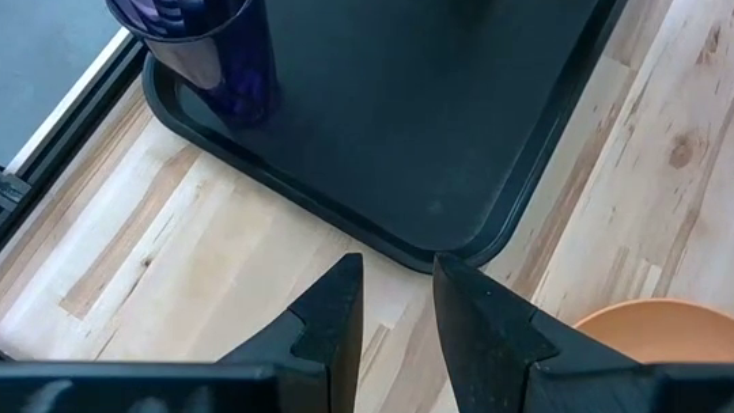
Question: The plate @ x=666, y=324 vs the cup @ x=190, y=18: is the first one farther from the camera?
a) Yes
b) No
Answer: a) Yes

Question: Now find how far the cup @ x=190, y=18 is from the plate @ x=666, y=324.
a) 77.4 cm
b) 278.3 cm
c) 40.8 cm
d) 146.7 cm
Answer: c) 40.8 cm

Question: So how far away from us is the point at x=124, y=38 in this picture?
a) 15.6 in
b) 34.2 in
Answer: a) 15.6 in

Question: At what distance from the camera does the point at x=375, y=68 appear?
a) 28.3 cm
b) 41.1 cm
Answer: b) 41.1 cm

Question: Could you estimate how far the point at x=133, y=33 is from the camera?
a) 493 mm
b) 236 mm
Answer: b) 236 mm

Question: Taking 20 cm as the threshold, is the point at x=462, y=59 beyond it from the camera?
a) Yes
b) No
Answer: a) Yes

